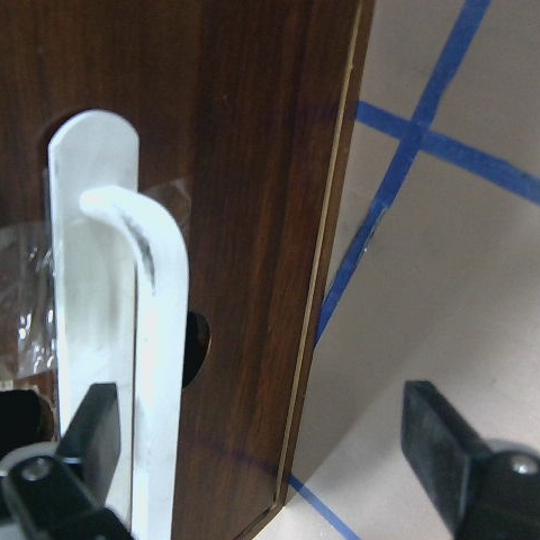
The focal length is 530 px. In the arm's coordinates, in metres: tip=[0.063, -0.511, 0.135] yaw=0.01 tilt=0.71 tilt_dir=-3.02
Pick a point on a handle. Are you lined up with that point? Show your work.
Handle: at (158, 339)
Going straight down, the gripper lands at: (428, 287)
Offset right in the picture ≈ -0.015 m
Offset up in the picture ≈ 0.023 m (measured in the arm's xy plane; from this camera angle, the point appears below the landing spot)
Picture right, in the arm's axes = (cos(yaw), sin(yaw)) = (cos(0.01), sin(0.01)) = (1.000, 0.010)
Picture up, in the arm's axes = (-sin(yaw), cos(yaw)) = (-0.010, 1.000)
Move = offset right × picture right + offset up × picture up = -0.015 × (1.000, 0.010) + 0.023 × (-0.010, 1.000) = (-0.015, 0.023) m
Target = tip + move = (0.063, -0.511) + (-0.015, 0.023) = (0.048, -0.488) m
Length of the move = √((-0.015)² + 0.023²) = 0.027 m
Lined up (within 0.02 m)? 0.027 ≥ 0.02, so no
